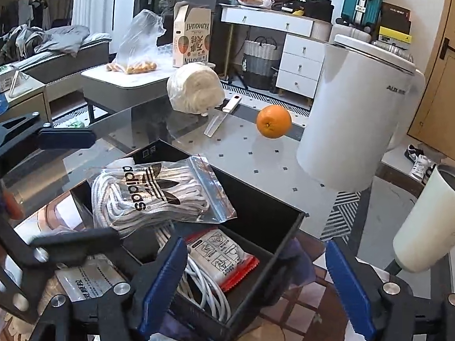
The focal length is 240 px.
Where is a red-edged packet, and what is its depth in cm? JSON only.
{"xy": [213, 251], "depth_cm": 20.3}
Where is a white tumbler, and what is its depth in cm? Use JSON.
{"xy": [451, 203], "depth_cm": 17.9}
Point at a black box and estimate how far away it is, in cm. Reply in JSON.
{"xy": [265, 224], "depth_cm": 22.3}
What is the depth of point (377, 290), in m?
0.073
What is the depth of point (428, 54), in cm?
148.0
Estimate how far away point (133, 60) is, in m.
0.977
